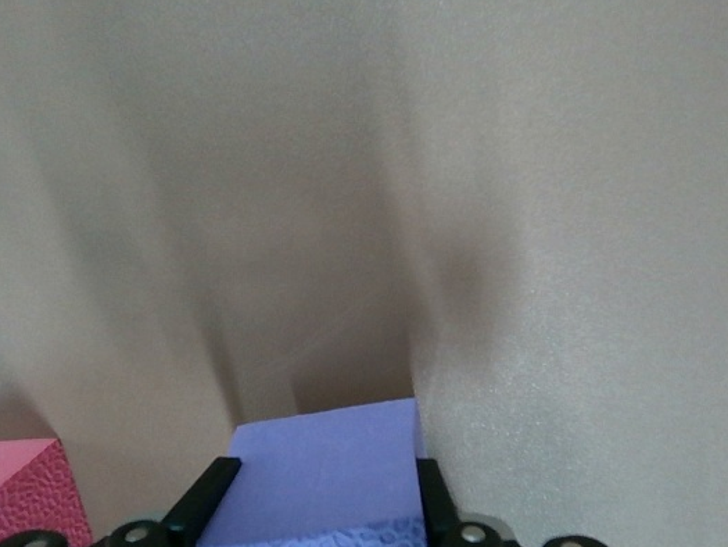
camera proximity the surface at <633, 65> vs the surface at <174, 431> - the surface at <633, 65>
